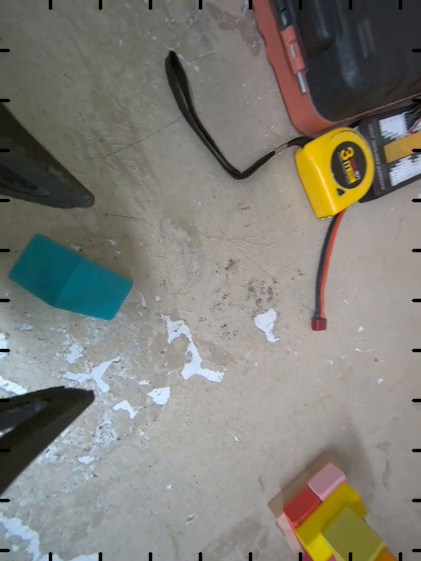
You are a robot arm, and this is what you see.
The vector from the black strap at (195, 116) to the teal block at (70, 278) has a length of 13.2 cm.
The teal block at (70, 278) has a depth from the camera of 12.1 cm.
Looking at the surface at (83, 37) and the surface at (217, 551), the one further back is the surface at (217, 551).
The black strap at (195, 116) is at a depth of 16.9 cm.
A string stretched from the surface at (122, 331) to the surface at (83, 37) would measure 17.6 cm.
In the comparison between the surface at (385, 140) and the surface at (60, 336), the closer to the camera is the surface at (60, 336).
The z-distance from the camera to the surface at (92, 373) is 15.2 cm.
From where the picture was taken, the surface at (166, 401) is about 16.9 cm away.
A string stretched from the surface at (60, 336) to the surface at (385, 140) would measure 29.4 cm.
